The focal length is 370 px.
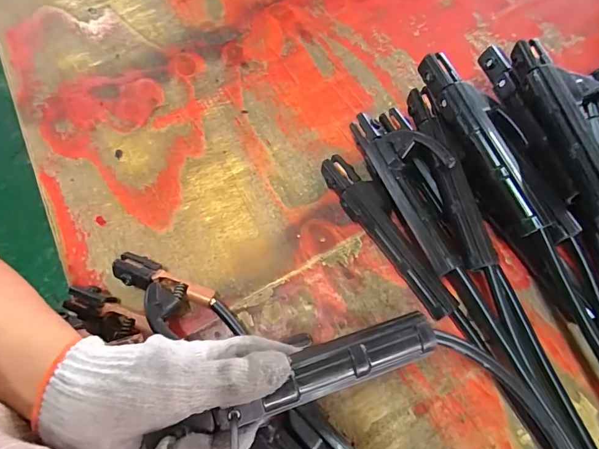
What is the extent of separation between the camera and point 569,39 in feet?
1.58

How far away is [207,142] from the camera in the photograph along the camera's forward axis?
44.9 centimetres

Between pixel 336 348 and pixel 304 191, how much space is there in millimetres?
206

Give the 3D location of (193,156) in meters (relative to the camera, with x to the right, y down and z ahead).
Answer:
(-0.126, -0.081, 0.440)

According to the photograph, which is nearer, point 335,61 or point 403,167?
point 403,167

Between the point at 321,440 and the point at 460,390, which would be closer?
the point at 321,440

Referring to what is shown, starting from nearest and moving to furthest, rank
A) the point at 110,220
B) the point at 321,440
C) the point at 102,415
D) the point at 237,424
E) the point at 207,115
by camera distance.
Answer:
the point at 102,415 < the point at 237,424 < the point at 321,440 < the point at 110,220 < the point at 207,115

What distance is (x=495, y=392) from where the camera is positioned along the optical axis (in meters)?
0.33

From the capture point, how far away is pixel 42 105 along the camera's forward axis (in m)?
0.49

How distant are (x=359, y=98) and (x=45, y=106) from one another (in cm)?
40.6

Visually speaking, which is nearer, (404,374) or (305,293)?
(404,374)

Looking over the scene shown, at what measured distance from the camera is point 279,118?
456 mm

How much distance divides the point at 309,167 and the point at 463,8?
34.4cm

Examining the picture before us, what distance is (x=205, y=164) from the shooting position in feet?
1.43

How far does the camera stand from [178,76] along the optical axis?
1.619 ft

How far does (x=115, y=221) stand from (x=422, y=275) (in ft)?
1.09

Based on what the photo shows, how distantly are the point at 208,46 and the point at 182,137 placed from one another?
154 millimetres

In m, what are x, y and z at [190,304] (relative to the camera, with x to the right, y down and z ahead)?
(-0.109, 0.080, 0.375)

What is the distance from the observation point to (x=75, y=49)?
20.64 inches

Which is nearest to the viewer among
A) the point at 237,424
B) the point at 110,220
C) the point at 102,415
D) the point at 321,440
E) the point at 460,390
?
the point at 102,415

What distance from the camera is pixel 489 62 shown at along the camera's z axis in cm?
40.3

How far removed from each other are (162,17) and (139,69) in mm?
97

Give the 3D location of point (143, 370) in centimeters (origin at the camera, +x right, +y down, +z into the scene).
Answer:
(-9.1, 8.5, 22.0)
